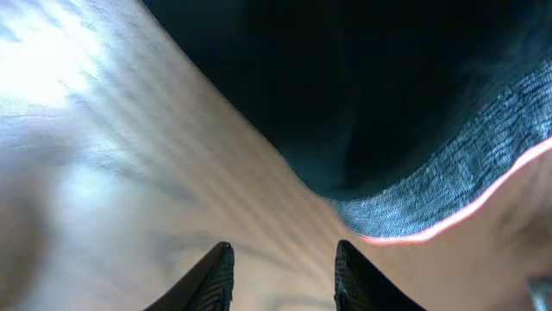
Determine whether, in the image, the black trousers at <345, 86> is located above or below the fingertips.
In the image, the black trousers at <345, 86> is above the fingertips.
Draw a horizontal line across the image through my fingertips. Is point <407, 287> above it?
No.
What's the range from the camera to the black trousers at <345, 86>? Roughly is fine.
13cm or so.
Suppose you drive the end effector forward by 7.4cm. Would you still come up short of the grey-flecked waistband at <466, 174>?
no
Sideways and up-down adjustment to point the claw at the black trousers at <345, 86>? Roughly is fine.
Just 3cm right and 4cm up.
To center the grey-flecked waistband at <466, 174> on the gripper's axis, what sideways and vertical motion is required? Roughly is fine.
Correction is 8cm right and 1cm up.
